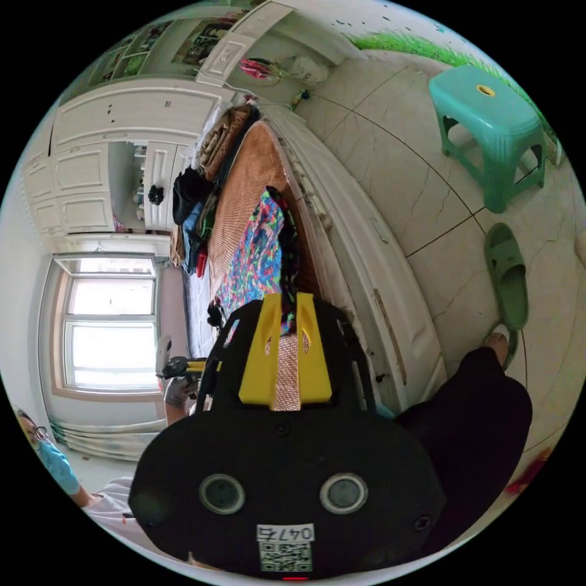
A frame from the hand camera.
Depth ordering question: the spot at pixel 197,332 in front of the spot at pixel 221,201 relative to the camera? Answer yes or no.
No.
If you stretched a string from the spot at pixel 207,287 straight to the spot at pixel 197,332, how long would it be? Tell me briefly.
Around 73.1 centimeters, point to point.
Is it the spot at pixel 161,386 or the spot at pixel 185,182 that's closer to the camera? Tell me briefly.
the spot at pixel 185,182
Report the depth value at the spot at pixel 200,216. Answer in a sentence.
Its depth is about 88.4 centimeters.
Calculate the distance from the spot at pixel 161,386 to the spot at pixel 185,182. Tell me briefly.
254.5 centimeters or so.
How far is the spot at pixel 279,143 from where the picture was taken? Answer in a sentence.
I'd estimate 36.1 centimeters.
Depth reading at the spot at pixel 207,287? Tell me briefly.
Depth: 100.9 centimeters.
